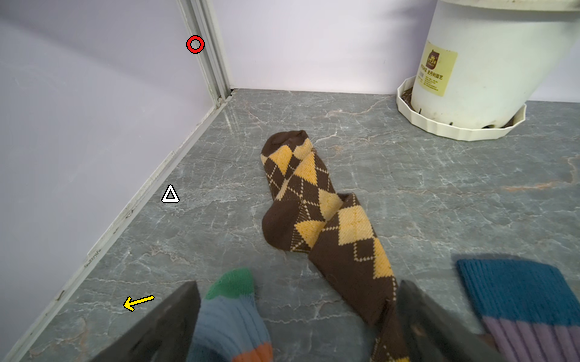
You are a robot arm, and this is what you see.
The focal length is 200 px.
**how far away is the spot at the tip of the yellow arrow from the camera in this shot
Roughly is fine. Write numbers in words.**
One hundred seventy-seven millimetres

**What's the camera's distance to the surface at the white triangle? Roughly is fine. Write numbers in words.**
Two hundred fifty-seven millimetres

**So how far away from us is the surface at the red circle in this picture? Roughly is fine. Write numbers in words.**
Three hundred ninety-three millimetres

